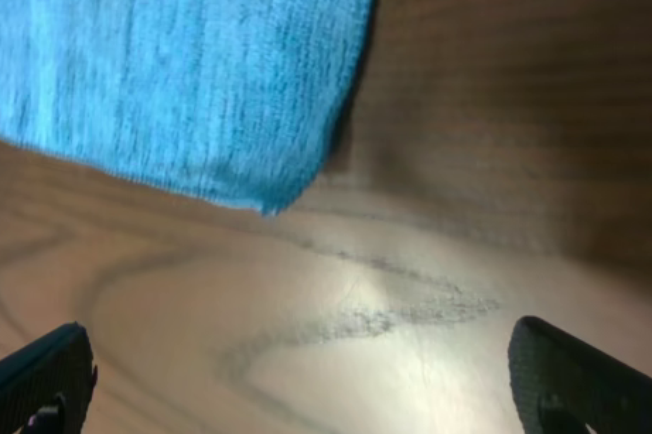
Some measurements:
<question>With 70 millimeters more along my pointing direction, would I still be short of the blue cloth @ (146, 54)? Answer yes or no.</question>
<answer>yes</answer>
<question>how much left or right till im lined up with the blue cloth</question>
<answer>Something like 56 millimeters left.</answer>
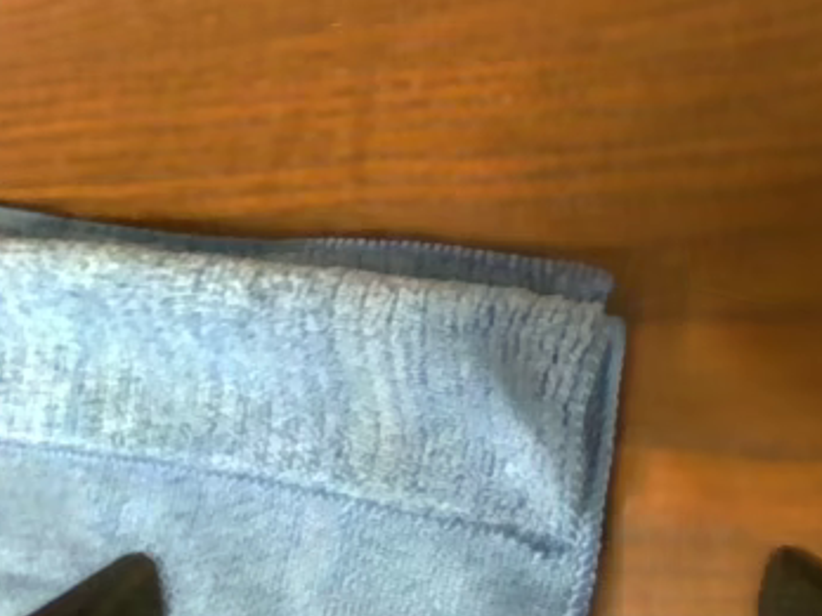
<question>With 74 millimeters more along my pointing direction, would I still be short of the blue cloth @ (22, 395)? Answer yes or no.</question>
<answer>yes</answer>
<question>how much left or right till im lined up with the blue cloth</question>
<answer>Something like 122 millimeters left.</answer>
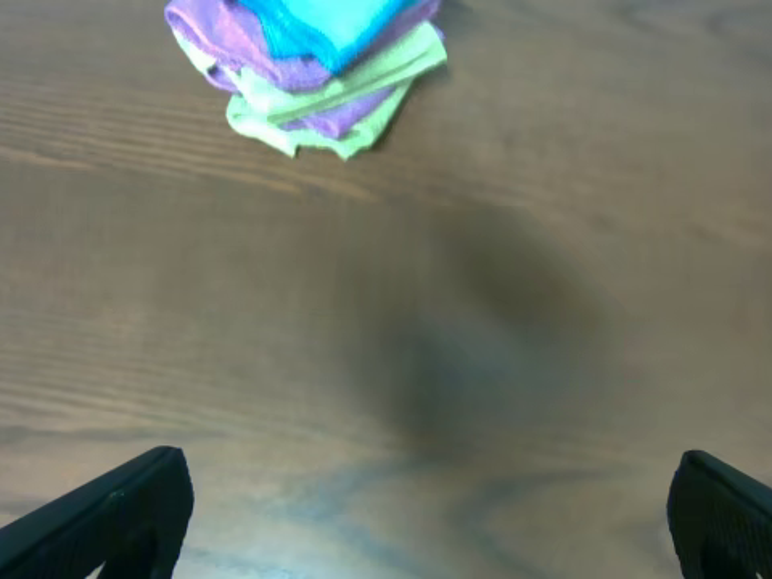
<question>With 200 millimeters more along my pointing direction, would I still be short of the blue cloth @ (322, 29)? Answer yes or no.</question>
<answer>yes</answer>
<question>how much left or right till im lined up with the blue cloth</question>
<answer>Something like 62 millimeters left.</answer>
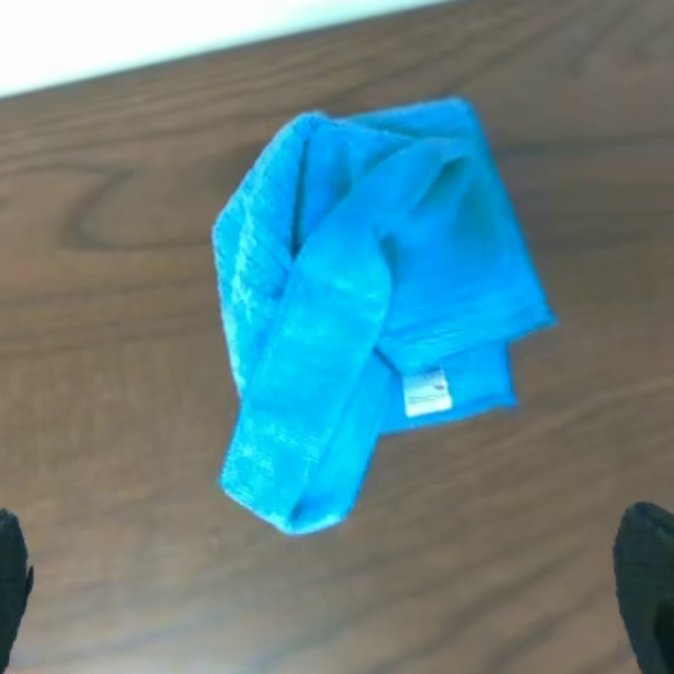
<question>With 300 millimeters more along my pointing direction, would I still be short of the blue cloth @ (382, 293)? Answer yes or no.</question>
<answer>no</answer>
<question>how much left or right till im lined up with the blue cloth</question>
<answer>Something like 31 millimeters right.</answer>
